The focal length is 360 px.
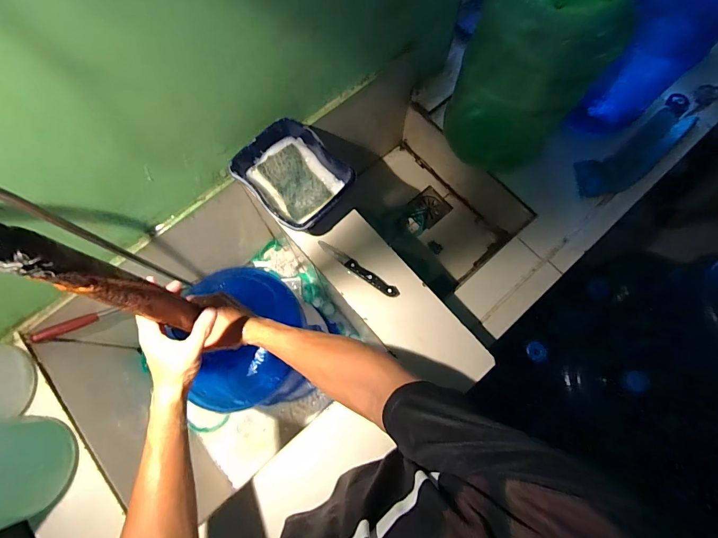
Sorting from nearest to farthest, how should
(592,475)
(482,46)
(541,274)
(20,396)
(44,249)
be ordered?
(44,249) → (20,396) → (482,46) → (541,274) → (592,475)

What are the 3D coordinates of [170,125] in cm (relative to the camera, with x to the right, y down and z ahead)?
(-30.9, -23.6, 58.8)

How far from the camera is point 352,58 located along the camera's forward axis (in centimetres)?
73.7

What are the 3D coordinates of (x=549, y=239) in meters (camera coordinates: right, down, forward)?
(0.468, -0.072, 0.879)

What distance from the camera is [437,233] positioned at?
111.5 cm

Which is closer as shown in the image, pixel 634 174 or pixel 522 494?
pixel 522 494

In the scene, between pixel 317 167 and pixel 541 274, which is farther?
pixel 541 274

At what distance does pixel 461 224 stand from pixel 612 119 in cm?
46.1

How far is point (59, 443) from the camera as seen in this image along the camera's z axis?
1.859 ft

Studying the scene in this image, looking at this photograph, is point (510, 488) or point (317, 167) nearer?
point (510, 488)

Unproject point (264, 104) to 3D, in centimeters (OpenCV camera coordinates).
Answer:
(-18.1, -31.5, 68.3)

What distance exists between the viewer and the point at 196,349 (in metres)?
0.458

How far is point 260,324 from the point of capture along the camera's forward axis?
53.1 centimetres

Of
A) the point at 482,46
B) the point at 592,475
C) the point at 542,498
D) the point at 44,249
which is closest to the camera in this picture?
the point at 542,498

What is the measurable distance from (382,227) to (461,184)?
267mm

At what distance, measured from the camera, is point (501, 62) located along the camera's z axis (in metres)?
0.749

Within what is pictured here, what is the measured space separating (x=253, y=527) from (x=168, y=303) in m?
0.407

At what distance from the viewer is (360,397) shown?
1.411 feet

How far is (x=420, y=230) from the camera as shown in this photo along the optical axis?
42.87 inches

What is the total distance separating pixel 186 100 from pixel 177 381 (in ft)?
1.448

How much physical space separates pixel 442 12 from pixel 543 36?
0.277 meters

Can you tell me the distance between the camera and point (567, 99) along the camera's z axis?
0.728m

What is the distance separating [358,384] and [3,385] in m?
0.596
